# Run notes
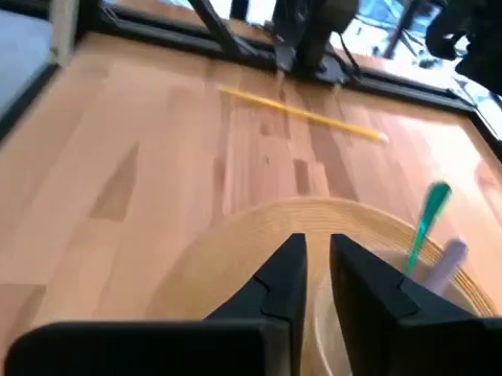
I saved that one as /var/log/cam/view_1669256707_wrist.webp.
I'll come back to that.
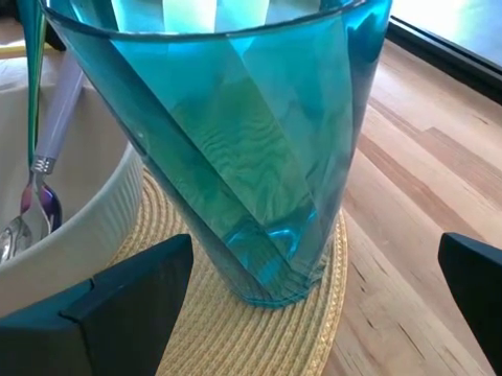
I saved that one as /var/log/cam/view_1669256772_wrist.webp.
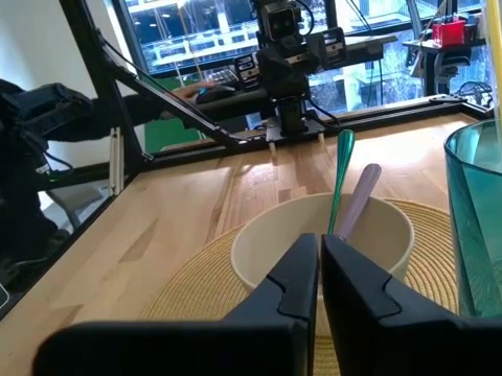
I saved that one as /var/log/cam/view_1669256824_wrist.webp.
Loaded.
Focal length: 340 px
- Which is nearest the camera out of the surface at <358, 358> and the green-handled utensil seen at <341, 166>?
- the surface at <358, 358>
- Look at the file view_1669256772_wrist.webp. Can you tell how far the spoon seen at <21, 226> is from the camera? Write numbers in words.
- twenty-one centimetres
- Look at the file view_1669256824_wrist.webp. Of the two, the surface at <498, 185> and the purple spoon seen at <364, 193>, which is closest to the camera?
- the surface at <498, 185>
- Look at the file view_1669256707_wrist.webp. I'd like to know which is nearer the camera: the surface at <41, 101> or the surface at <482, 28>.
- the surface at <482, 28>
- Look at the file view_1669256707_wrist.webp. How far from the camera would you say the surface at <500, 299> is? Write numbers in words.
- thirty-six centimetres
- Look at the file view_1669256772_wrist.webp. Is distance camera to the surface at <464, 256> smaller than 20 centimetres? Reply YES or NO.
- YES
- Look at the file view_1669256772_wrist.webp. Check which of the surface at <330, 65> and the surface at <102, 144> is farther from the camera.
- the surface at <102, 144>
